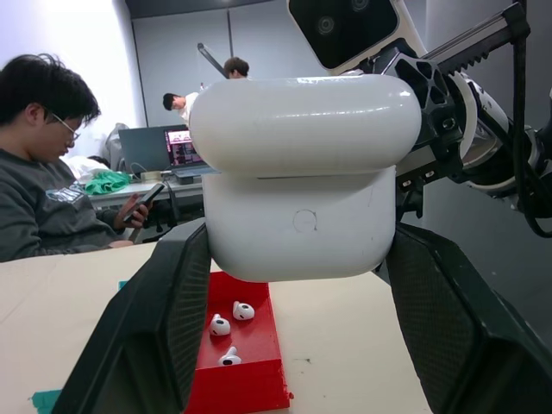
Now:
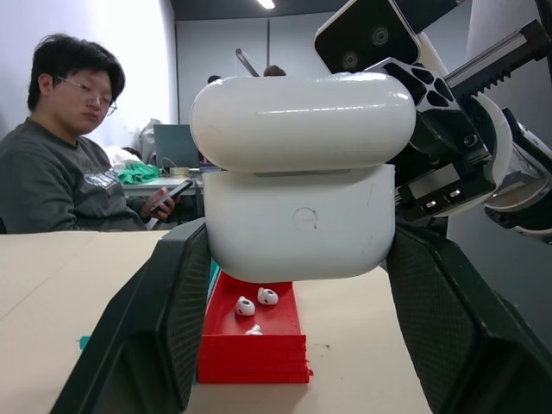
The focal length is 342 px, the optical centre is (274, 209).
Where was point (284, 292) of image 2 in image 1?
[260, 304]
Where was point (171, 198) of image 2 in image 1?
[144, 205]
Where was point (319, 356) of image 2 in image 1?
[299, 373]
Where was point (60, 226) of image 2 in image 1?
[24, 251]
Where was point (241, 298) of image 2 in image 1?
[216, 317]
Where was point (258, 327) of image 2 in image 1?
[234, 348]
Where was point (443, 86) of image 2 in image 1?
moved
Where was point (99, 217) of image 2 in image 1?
[68, 234]
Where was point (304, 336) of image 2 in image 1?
[279, 360]
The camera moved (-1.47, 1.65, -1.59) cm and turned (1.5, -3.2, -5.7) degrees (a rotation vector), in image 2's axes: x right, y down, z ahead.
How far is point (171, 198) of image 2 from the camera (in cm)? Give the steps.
Same point in image 1: (144, 205)
Lens distortion: small
Without the rotation = (144, 205) rotated by (-1.5, 3.2, 5.7) degrees = (166, 202)
Parallax in x = 166 - 171 = -5 px, too small to triangulate
Depth by eye ≈ 108.8 cm
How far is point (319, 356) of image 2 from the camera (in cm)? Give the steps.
Same point in image 1: (299, 373)
Lens distortion: small
Without the rotation = (299, 373) rotated by (-1.5, 3.2, 5.7) degrees = (302, 388)
Parallax in y = 388 - 356 = 32 px
Pixels from centre = 388 - 209 = 179 px
Depth = (focal length × move down - pixels from centre × move ahead) / parallax = (342 × 1.65 - 179 × (-1.59)) / 32 = (564.3 - (-284.61)) / 32 = 848.91 / 32 = 26.5 cm
